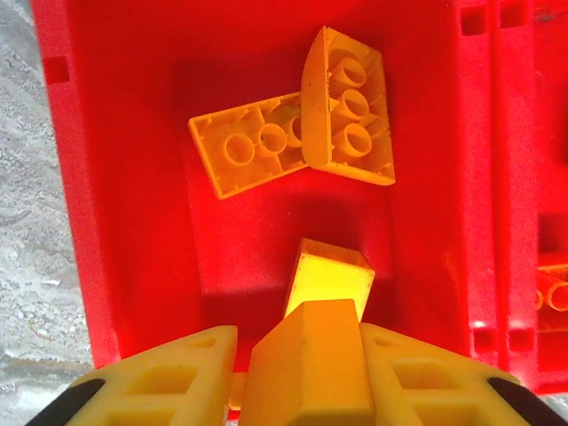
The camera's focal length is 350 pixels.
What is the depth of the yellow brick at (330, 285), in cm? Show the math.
Physical span ≈ 3.2 cm
Edge pixels: (293, 277), (368, 294)
Span in the image = sqrt((368 - 293)^2 + (294 - 277)^2) = 77 px
Distance = focal length * physical span / span in the image = 350 * 3.2 / 77 = 14.5 cm
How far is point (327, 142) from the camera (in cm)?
12.8
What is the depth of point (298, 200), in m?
0.17
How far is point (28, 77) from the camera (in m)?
0.17
